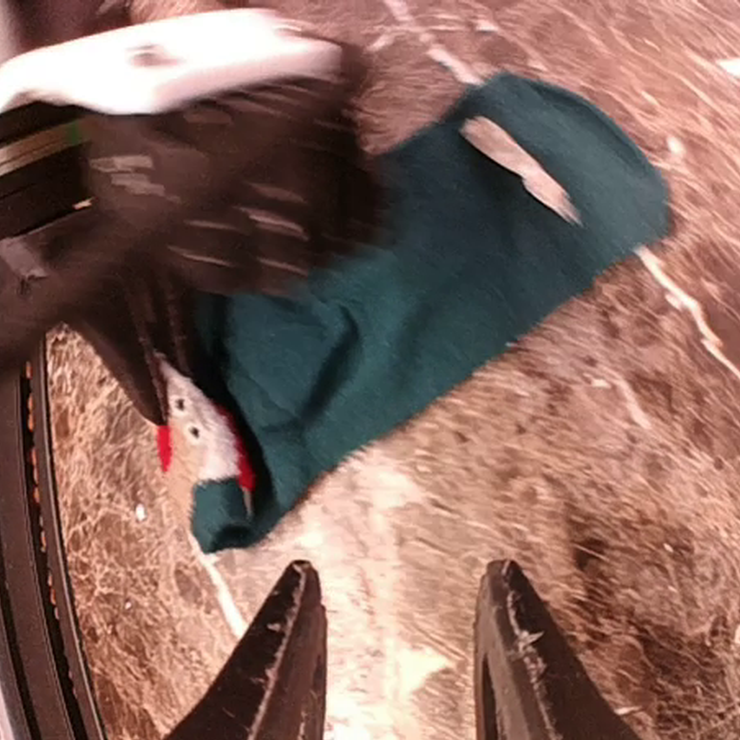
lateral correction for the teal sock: left
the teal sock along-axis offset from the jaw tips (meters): 0.092
